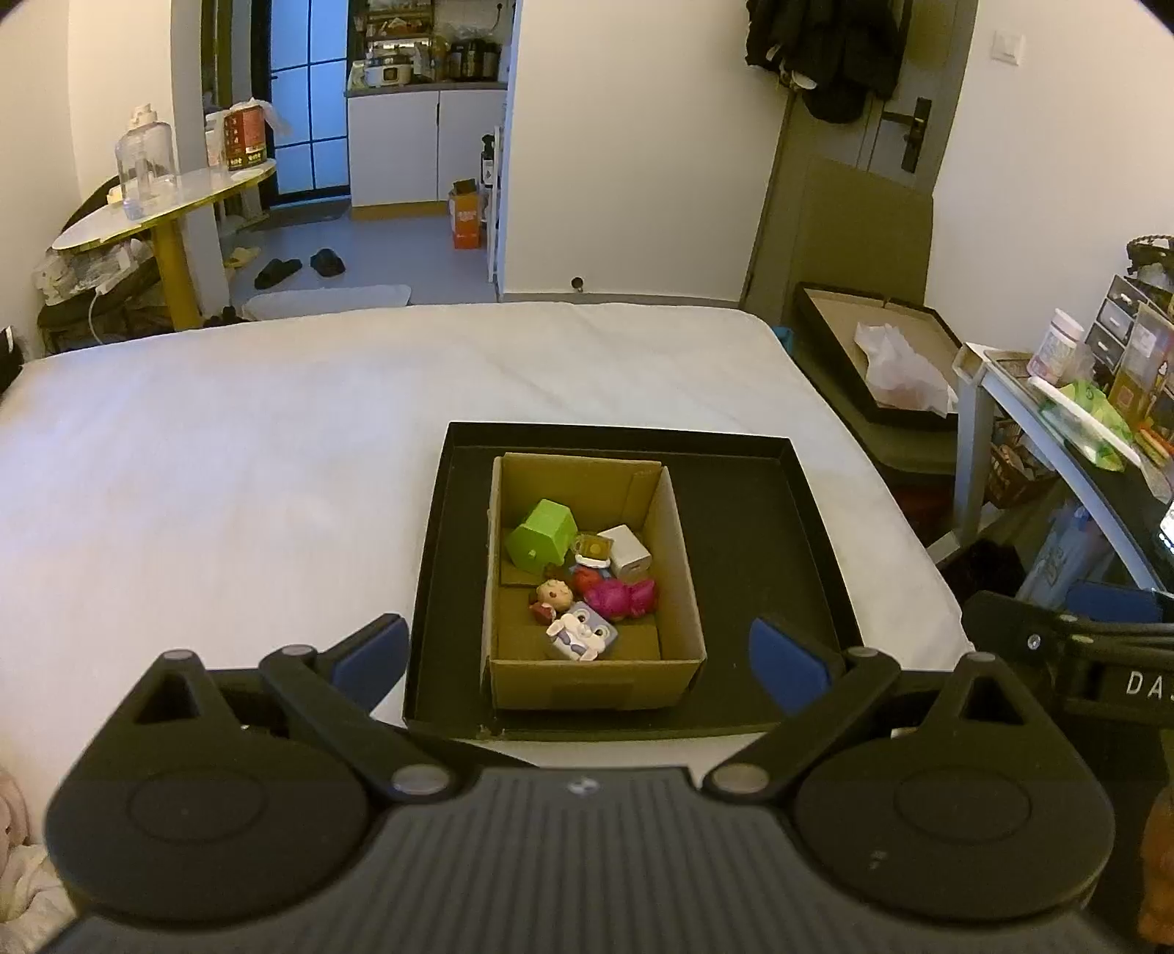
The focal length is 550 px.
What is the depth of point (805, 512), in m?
0.593
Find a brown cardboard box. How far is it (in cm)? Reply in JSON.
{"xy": [594, 678], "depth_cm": 36.6}
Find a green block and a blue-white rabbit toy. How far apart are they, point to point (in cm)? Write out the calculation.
Green block: at (541, 536), depth ≈ 47.3 cm
Blue-white rabbit toy: at (579, 633), depth ≈ 42.0 cm
Offset in the image plane ≈ 8.0 cm
Depth offset = 47.3 − 42.0 = 5.3 cm
Distance = √(offset in the image plane² + depth offset²) = √(8.0² + 5.3²) = 9.6 cm
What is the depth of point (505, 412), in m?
0.694
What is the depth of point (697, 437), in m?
0.638
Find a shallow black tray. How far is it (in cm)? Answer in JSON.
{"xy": [763, 528], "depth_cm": 58.4}
